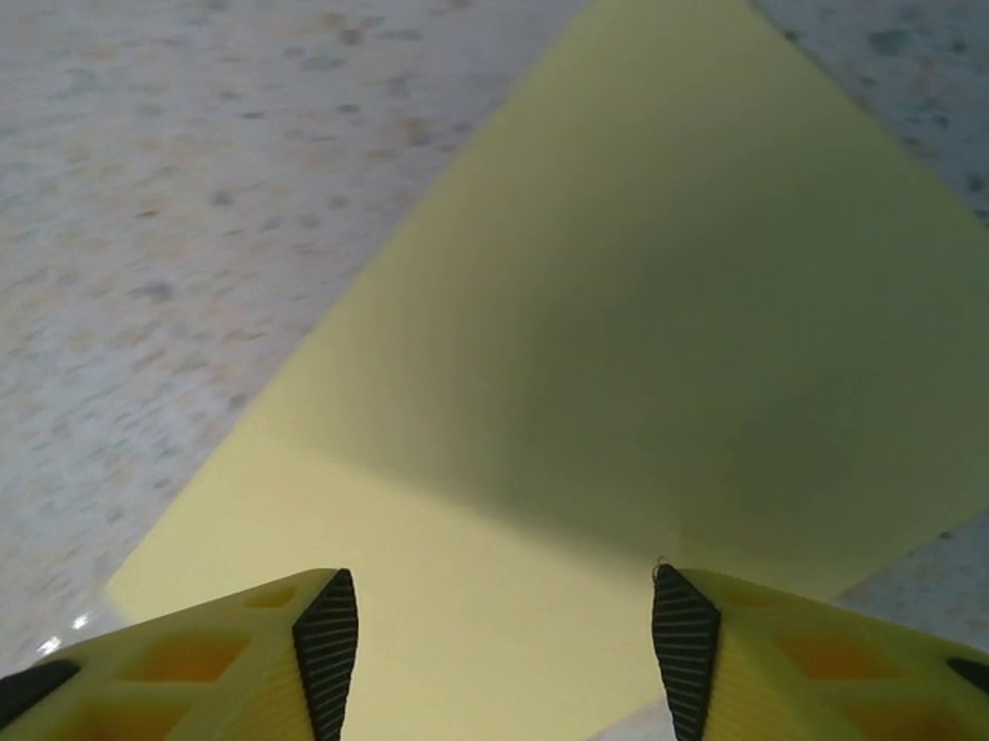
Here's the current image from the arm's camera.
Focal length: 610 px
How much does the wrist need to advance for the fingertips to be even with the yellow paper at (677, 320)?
24 millimetres
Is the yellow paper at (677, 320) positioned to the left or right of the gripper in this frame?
right
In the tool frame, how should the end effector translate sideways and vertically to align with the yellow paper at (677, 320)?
right 28 millimetres, up 37 millimetres
